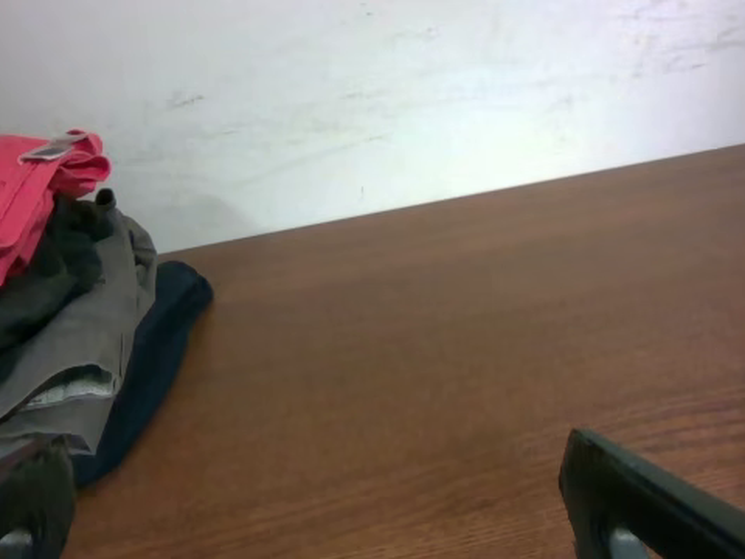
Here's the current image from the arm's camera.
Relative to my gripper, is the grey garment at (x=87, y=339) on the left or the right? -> left
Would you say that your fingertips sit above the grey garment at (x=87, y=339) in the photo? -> nope
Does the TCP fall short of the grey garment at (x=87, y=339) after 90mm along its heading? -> yep
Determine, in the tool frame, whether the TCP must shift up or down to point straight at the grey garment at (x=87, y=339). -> down
